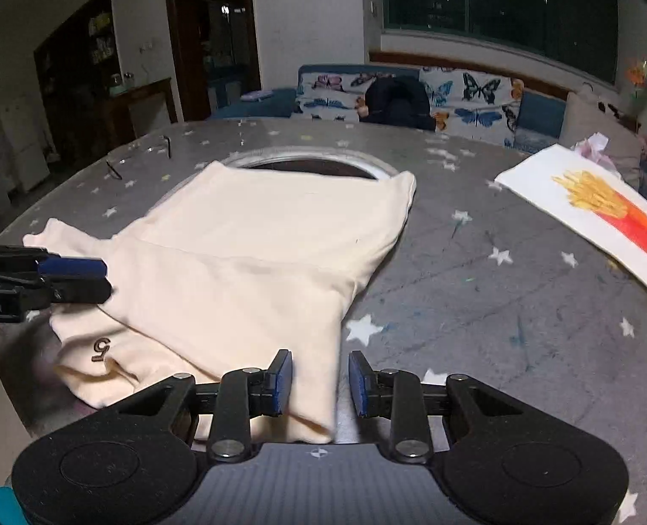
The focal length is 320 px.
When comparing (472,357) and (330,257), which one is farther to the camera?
(330,257)

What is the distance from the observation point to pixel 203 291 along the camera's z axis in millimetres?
211

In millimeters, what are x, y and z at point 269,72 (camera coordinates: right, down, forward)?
(-388, -1404, 2003)

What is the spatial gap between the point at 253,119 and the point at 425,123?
99.5 centimetres

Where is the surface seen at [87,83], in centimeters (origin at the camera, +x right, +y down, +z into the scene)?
(-289.7, -229.4, 261.6)

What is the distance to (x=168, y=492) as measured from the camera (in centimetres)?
3.8

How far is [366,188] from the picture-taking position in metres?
0.353

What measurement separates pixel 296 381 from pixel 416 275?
0.134 metres

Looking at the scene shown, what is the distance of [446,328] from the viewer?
0.649ft

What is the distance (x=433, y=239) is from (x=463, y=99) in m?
1.611

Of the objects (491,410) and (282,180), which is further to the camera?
(282,180)

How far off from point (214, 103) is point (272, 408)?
3559mm

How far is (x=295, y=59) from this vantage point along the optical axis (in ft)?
6.203

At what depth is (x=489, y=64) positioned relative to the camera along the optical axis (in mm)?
1779

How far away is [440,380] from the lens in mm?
168

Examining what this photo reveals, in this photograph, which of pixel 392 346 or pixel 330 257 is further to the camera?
pixel 330 257

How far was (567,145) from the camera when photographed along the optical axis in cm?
128.3

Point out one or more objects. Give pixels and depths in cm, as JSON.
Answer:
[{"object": "grey star-print table", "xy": [467, 280], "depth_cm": 23.2}, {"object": "cream garment", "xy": [251, 246], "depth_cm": 27.6}]
